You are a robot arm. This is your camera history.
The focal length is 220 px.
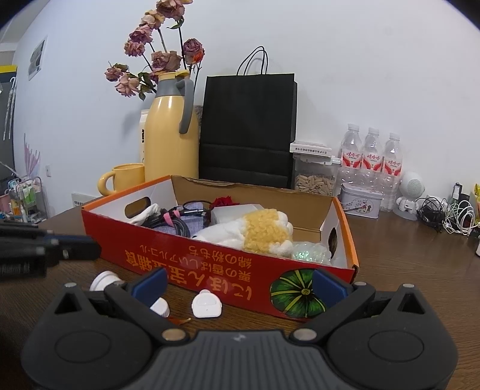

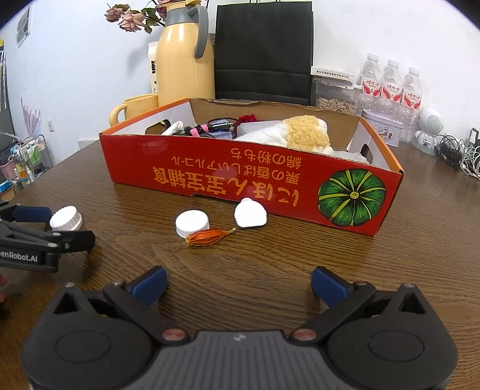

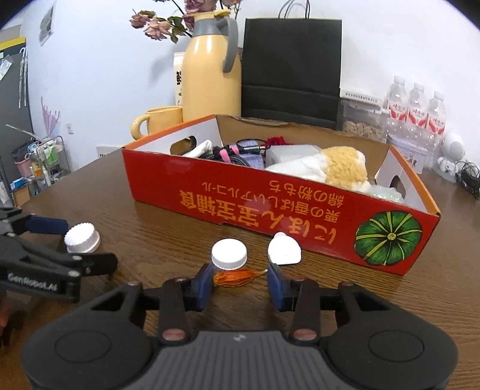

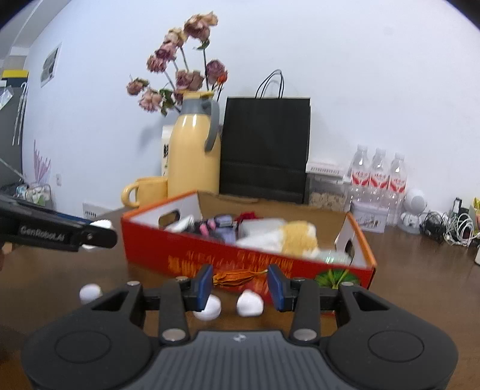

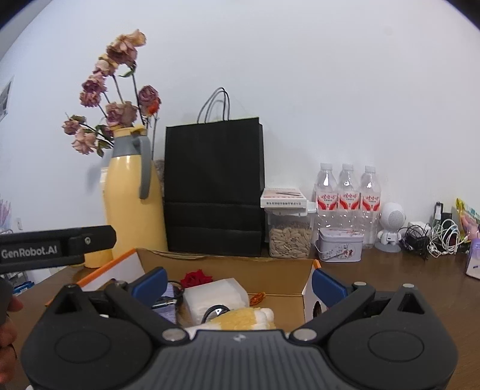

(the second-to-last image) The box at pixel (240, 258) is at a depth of 0.233 metres.
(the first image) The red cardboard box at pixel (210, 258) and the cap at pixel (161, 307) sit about 0.069 metres from each other.
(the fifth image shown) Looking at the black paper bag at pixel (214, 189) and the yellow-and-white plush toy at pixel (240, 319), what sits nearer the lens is the yellow-and-white plush toy.
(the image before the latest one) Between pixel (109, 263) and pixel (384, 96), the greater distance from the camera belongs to pixel (384, 96).
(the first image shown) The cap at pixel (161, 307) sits 0.188 metres from the camera.
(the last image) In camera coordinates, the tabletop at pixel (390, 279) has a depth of 0.372 metres.
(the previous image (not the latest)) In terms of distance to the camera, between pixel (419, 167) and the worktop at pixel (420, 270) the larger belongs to pixel (419, 167).
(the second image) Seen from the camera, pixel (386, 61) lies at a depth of 0.400 metres.
